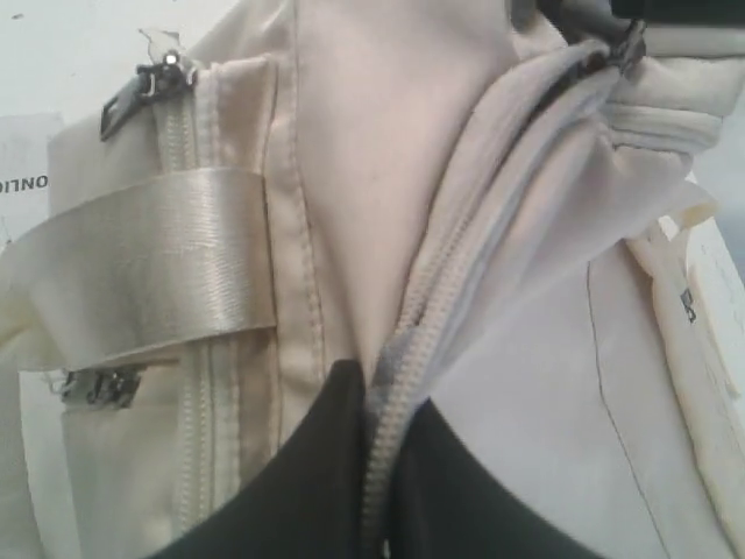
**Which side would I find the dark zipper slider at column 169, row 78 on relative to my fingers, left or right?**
Left

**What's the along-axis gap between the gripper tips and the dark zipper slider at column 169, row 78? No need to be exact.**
2 in

